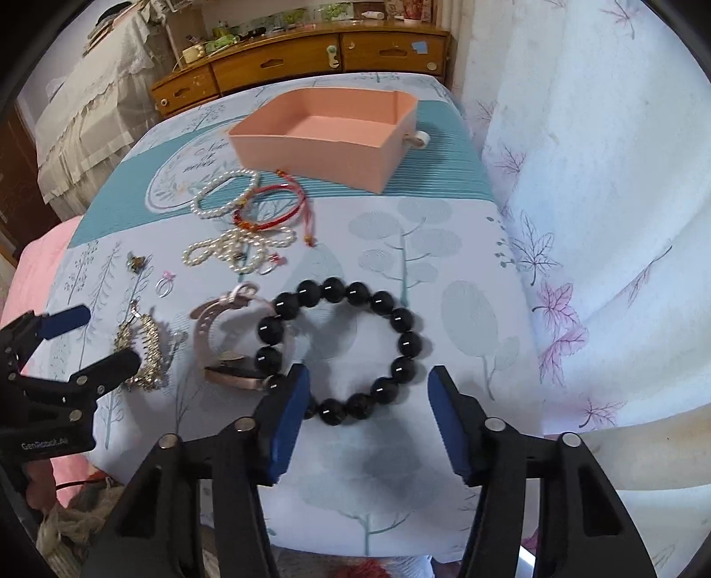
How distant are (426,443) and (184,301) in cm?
20.6

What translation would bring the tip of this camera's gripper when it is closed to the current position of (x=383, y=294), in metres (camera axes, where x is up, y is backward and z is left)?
(0.043, -0.034, -0.009)

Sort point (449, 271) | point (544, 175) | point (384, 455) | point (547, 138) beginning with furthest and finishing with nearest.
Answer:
point (544, 175)
point (547, 138)
point (449, 271)
point (384, 455)

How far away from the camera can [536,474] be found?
0.203 feet

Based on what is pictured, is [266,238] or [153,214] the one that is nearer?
[266,238]

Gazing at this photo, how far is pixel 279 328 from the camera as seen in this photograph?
0.133 meters

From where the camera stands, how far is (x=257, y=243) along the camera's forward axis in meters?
0.201

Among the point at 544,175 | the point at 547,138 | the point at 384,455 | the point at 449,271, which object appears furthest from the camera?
the point at 544,175

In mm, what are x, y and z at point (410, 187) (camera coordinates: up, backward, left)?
(105, -224, -38)

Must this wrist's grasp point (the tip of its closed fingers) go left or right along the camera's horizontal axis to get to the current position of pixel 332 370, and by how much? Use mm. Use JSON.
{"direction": "left", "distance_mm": 22}

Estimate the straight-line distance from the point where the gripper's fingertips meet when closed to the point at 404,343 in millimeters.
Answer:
36

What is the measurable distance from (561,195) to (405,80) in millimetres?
340

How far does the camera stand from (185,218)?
0.751 ft

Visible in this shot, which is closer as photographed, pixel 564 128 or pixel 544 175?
pixel 564 128

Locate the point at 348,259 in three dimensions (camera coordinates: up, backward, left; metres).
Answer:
(0.033, -0.193, 0.014)

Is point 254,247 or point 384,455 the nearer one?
point 384,455

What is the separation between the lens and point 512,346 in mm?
159

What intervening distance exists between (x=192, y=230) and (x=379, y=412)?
235 millimetres

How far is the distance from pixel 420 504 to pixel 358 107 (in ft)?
1.252

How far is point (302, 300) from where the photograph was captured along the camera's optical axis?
0.481 ft

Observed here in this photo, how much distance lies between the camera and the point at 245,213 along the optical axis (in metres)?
0.220

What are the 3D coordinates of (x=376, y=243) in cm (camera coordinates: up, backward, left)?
(4.6, -19.8, -0.7)

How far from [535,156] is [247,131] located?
362 millimetres

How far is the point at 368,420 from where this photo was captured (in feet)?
0.479

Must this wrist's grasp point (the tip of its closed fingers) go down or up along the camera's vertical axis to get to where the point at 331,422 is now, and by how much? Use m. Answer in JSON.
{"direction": "down", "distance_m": 0.026}

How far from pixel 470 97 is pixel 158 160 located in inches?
27.48

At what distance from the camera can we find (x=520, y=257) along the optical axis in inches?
15.10
